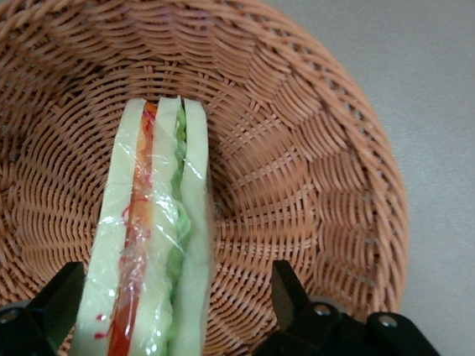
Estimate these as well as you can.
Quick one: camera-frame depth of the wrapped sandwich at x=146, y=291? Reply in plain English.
Roughly 12.2cm.
